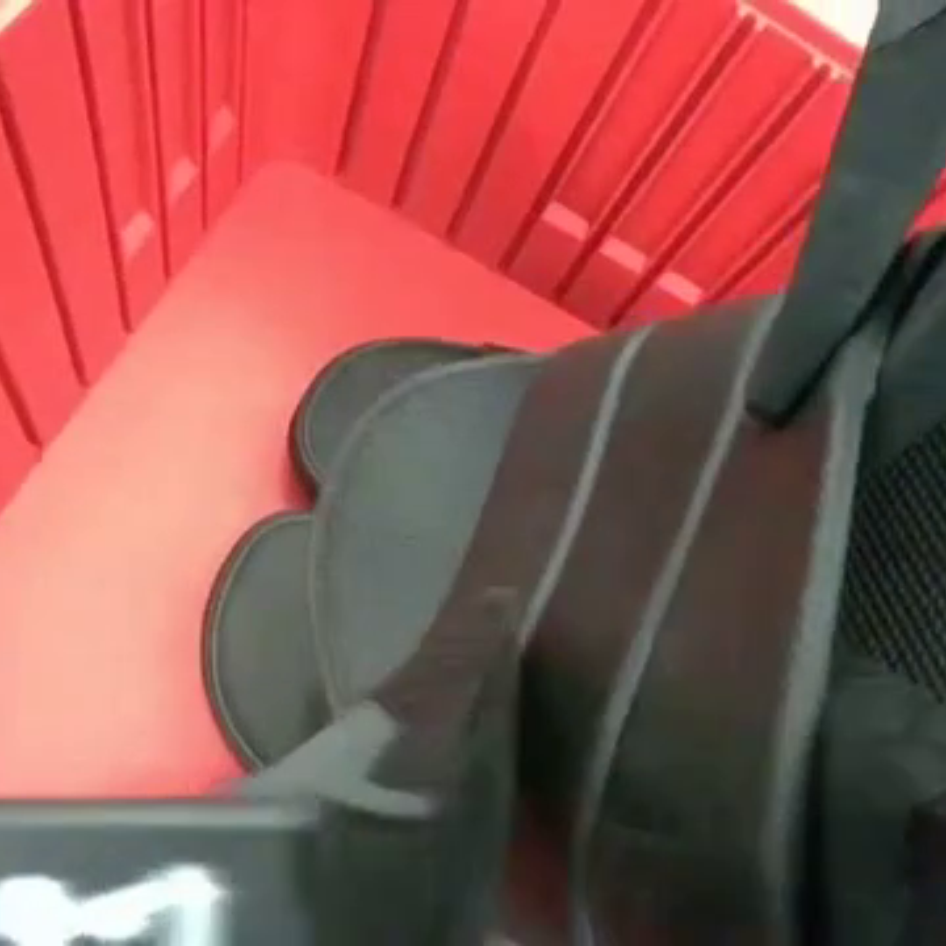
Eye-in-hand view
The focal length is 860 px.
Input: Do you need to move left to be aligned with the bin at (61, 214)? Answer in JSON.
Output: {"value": true}
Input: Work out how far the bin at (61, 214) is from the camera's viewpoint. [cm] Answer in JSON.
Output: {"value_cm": 26.4}
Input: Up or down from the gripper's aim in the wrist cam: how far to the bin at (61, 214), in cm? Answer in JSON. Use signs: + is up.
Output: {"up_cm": 4.1}
